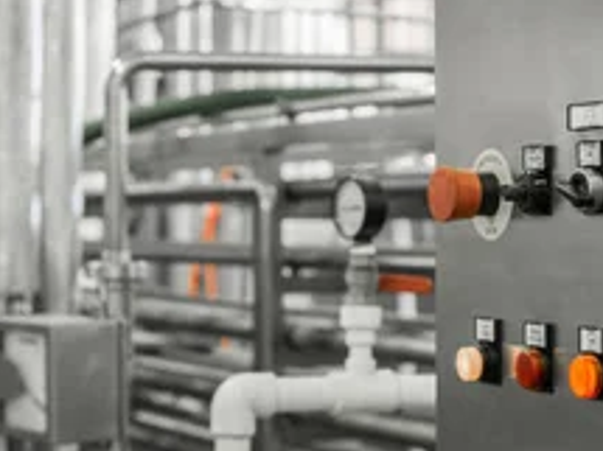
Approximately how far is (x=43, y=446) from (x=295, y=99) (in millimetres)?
1222

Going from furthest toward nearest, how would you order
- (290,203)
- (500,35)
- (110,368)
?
(290,203) > (110,368) > (500,35)

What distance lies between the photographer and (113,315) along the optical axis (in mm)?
2882

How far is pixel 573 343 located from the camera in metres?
1.32

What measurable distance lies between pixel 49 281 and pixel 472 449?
55.7 inches

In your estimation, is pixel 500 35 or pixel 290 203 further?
pixel 290 203

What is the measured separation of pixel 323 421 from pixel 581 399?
6.48 feet

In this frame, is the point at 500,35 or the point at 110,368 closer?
the point at 500,35

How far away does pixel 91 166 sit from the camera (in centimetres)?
415

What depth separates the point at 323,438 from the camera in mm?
3446

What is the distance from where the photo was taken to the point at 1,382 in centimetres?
274

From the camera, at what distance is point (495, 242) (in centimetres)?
140

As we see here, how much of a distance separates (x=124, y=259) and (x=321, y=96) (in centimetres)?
100

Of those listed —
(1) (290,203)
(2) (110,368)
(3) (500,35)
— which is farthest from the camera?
(1) (290,203)

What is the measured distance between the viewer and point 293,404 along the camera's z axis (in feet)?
8.30

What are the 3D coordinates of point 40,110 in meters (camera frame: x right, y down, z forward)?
(-0.42, -0.18, 2.71)

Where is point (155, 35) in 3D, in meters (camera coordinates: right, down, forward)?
(-0.59, -0.77, 6.90)

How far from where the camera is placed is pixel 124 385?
2.71 metres

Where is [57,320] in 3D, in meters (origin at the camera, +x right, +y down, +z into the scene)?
(-0.38, 0.15, 2.62)

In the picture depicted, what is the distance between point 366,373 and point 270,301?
30.9 inches

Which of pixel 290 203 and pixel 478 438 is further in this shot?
pixel 290 203

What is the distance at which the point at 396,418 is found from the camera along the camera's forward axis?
10.1 feet

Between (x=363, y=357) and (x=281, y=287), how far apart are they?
798 mm
